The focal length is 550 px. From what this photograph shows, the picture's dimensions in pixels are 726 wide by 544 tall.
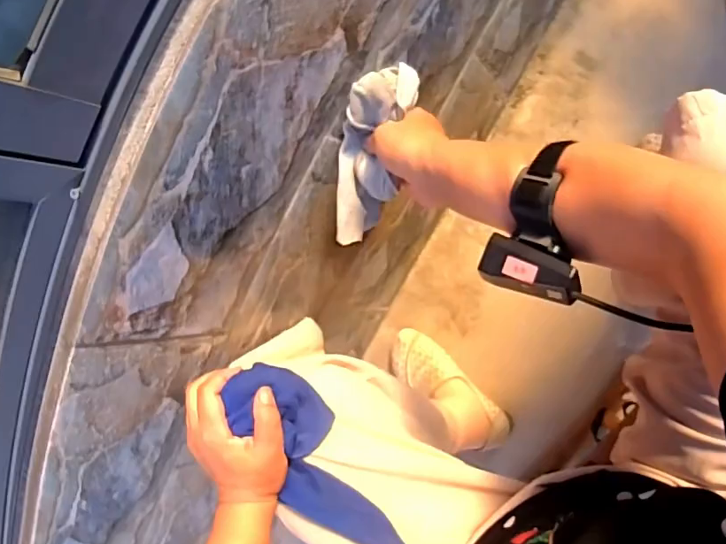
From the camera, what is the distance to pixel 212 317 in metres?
0.53

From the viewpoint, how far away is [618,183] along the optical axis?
0.973 feet

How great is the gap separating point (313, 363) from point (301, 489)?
13.8 centimetres

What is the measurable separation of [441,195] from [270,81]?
0.17m

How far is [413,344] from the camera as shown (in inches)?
33.98

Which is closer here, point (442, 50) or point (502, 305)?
point (442, 50)

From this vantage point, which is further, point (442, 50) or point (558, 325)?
point (558, 325)

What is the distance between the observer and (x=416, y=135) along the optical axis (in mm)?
456

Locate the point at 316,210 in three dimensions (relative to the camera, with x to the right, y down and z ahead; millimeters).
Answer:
(-49, -64, 571)

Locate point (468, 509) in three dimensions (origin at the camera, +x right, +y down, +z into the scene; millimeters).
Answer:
(101, 229, 486)

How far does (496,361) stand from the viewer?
33.03 inches

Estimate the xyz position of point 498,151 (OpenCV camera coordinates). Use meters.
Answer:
(0.099, -0.089, 0.386)

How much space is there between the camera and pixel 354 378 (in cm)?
56.9

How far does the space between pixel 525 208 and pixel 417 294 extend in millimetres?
534

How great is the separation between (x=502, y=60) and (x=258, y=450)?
2.003 ft

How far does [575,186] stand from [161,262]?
1.049 feet

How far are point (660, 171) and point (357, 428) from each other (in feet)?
1.17

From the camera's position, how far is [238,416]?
17.38 inches

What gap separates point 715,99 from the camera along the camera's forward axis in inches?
12.06

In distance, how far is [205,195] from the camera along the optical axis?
0.43m
